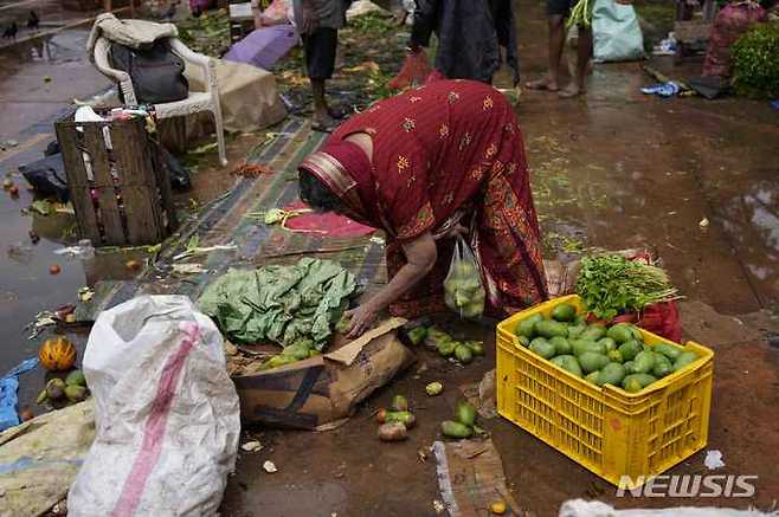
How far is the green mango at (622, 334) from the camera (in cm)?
318.6
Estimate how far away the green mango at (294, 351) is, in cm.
356.4
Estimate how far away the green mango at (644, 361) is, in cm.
293.8
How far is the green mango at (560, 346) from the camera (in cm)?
314.5
